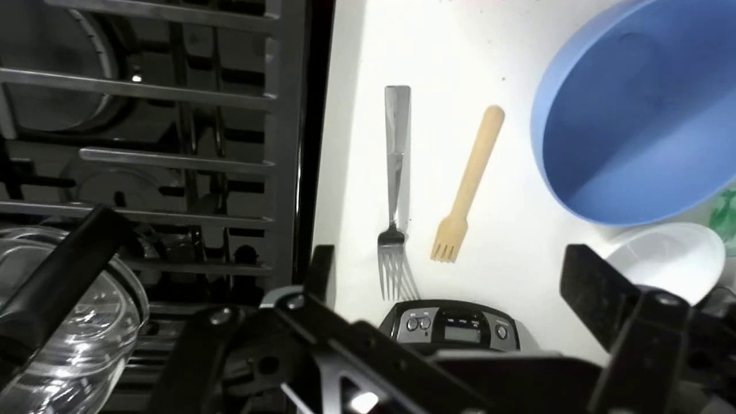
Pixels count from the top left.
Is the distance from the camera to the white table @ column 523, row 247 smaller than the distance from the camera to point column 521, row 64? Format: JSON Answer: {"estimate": false}
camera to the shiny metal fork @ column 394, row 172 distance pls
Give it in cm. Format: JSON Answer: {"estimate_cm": 37.0}
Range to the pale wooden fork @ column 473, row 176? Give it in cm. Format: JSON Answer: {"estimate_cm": 37.6}
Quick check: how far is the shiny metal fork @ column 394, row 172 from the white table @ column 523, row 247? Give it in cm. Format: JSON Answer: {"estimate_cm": 16.0}
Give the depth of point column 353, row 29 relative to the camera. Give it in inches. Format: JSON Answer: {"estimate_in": 12.1}
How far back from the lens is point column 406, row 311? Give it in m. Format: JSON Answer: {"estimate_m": 0.431}
